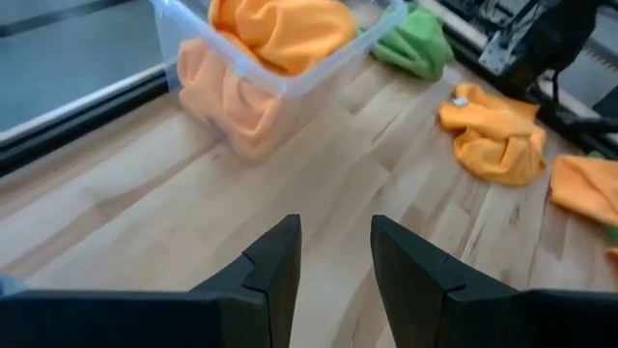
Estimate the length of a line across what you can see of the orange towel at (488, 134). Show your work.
Actual size ≈ 17.4 cm
Opposite edges: (440, 118), (541, 152)
Size in pixels = √((541 − 440)² + (152 − 118)²) = 107 px
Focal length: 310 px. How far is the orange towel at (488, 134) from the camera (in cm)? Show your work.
Depth = focal length × actual size / size in pixels = 310 × 17.4 / 107 = 50.4 cm
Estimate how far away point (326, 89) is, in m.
0.383
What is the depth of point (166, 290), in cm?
27.3
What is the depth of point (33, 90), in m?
1.256
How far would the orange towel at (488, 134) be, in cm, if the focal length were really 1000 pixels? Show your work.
Depth = focal length × actual size / size in pixels = 1000 × 17.4 / 107 = 162.6 cm
